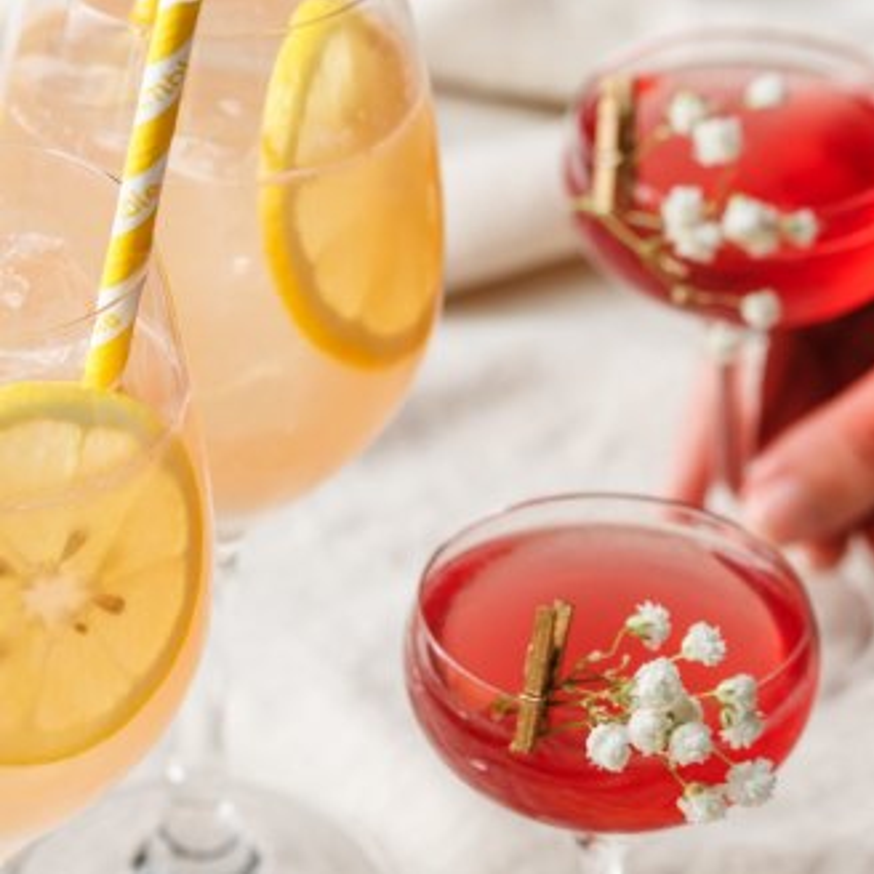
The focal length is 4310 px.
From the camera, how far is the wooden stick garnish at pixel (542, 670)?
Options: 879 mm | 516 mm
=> 879 mm
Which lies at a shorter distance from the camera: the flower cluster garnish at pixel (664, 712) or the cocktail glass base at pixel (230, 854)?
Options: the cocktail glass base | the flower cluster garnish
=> the flower cluster garnish
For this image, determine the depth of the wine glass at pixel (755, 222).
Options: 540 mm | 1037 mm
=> 1037 mm
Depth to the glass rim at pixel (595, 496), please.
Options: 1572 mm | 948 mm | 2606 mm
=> 948 mm
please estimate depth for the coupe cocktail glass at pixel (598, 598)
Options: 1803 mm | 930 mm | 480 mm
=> 930 mm
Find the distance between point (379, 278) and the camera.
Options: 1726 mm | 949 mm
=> 949 mm
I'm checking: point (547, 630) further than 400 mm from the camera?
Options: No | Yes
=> Yes
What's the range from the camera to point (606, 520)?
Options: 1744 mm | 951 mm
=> 951 mm
